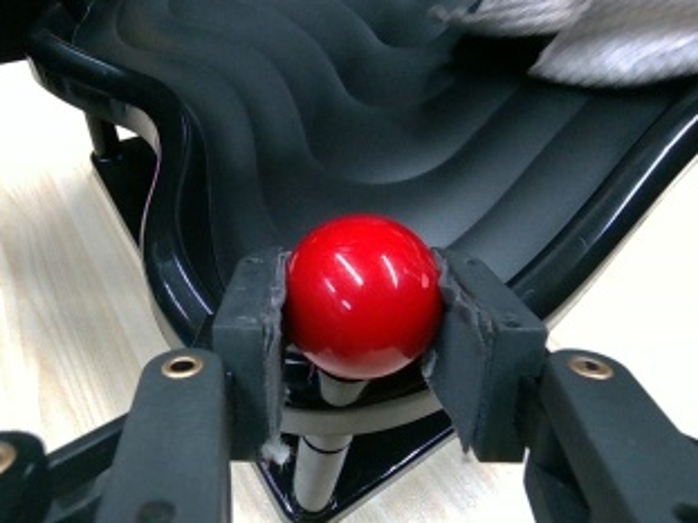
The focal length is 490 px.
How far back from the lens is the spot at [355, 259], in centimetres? 8.8 centimetres
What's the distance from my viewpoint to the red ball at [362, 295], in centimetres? 8.5 centimetres
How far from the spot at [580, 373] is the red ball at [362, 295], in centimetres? 3.5 centimetres
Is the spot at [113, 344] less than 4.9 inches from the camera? no
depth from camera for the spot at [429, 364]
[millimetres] 94 millimetres
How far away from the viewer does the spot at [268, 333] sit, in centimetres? 7.3 centimetres
